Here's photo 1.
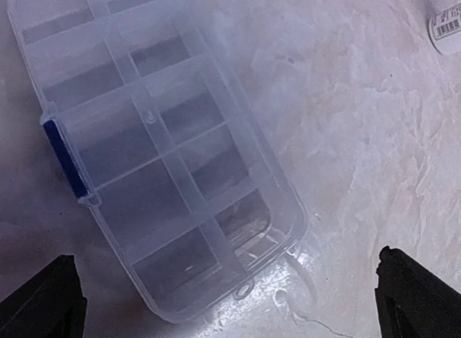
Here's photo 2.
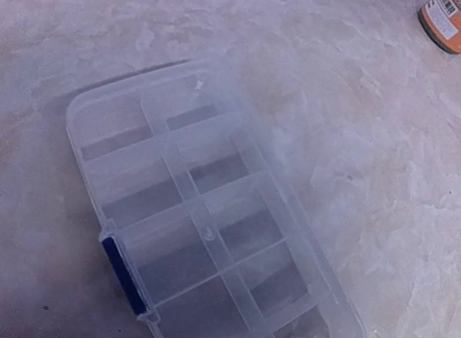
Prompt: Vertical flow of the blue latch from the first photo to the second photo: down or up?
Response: Down.

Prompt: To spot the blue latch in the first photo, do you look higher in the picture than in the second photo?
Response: Yes.

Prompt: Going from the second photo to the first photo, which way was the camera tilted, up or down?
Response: Down.

